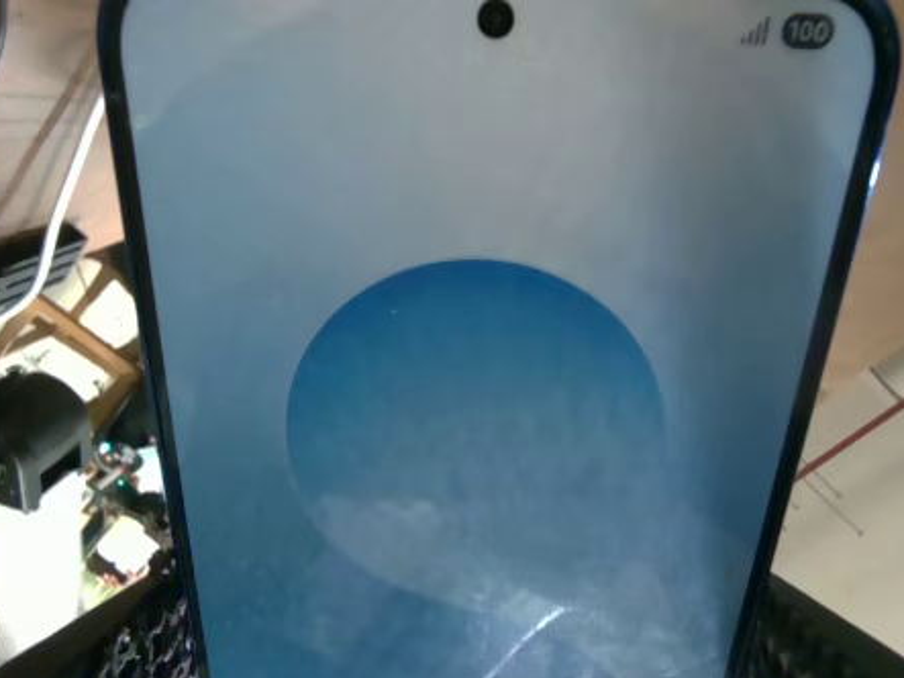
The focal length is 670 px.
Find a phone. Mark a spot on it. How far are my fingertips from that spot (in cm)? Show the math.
Where the fingertips would meet: pixel (461, 603), depth: about 9.5 cm
Phone: pixel (492, 207), depth: about 6.7 cm
Ahead = object depth - fingertip depth = 6.7 - 9.5 = -2.8 cm
Right of the fingertips: about 0.3 cm
Down from the fingertips: about -5.0 cm
Total distance = sqrt(ahead^2 + right^2 + down^2) = sqrt((-2.8)^2 + 0.3^2 + (-5.0)^2) = 5.7 cm
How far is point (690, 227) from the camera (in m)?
0.07
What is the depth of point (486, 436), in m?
0.08
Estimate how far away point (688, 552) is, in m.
0.08
